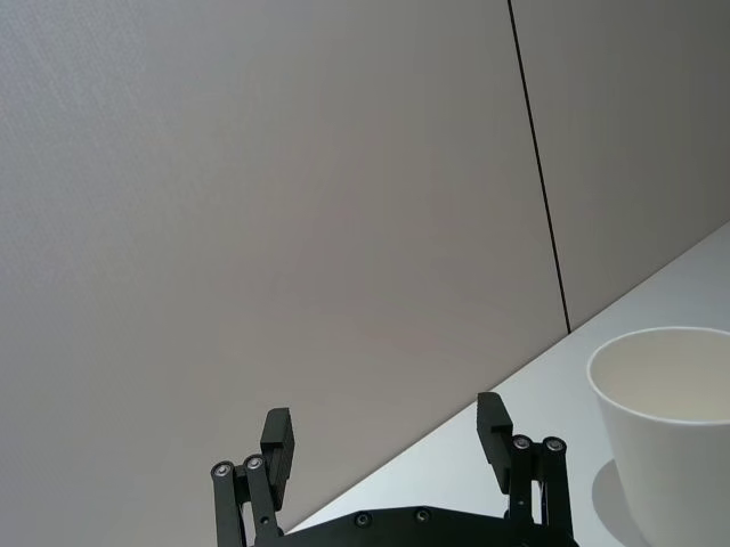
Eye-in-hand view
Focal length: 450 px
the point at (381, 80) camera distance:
0.351 m.
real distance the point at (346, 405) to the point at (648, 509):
0.216 m.
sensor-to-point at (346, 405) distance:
0.373 m.
